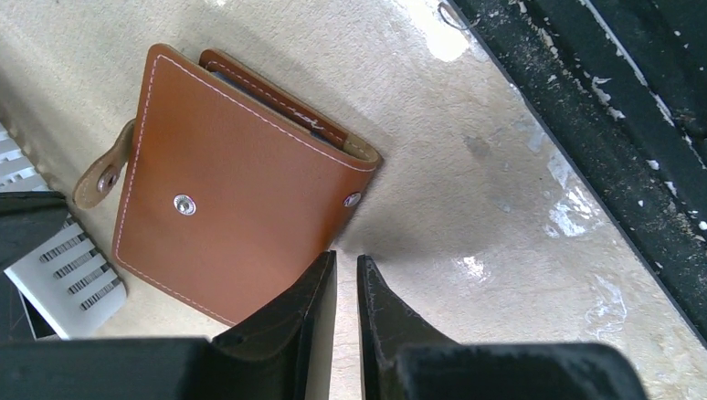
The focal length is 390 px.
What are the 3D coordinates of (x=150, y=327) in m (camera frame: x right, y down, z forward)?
(-0.118, 0.074, 0.230)

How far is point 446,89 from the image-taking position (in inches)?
4.62

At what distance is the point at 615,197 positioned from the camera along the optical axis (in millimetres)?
114

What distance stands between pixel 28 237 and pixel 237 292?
71mm

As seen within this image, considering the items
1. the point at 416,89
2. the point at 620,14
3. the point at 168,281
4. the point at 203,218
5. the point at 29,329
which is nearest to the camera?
the point at 620,14

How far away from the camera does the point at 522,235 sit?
12.8 centimetres

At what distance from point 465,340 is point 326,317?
0.247 ft

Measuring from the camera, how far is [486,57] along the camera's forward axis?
11.0cm

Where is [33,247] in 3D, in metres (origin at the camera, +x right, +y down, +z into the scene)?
(-0.102, 0.015, 0.128)

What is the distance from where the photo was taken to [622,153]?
0.107 m

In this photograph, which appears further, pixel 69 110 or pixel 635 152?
pixel 69 110

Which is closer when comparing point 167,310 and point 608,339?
point 608,339

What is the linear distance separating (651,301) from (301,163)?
0.122 m

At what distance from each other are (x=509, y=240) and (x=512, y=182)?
0.021 meters

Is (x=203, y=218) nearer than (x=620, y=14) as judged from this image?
No

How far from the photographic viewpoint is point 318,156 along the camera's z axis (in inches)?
4.91

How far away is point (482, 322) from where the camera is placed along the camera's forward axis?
14.9 centimetres

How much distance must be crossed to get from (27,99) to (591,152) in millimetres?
230

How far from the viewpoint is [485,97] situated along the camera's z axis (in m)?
0.114

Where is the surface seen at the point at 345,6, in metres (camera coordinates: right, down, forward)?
(-0.002, -0.058, 0.117)

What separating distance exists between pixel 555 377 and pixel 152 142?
142mm

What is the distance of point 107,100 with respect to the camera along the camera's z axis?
165 mm

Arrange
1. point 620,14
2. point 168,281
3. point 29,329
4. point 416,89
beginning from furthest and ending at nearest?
1. point 29,329
2. point 168,281
3. point 416,89
4. point 620,14
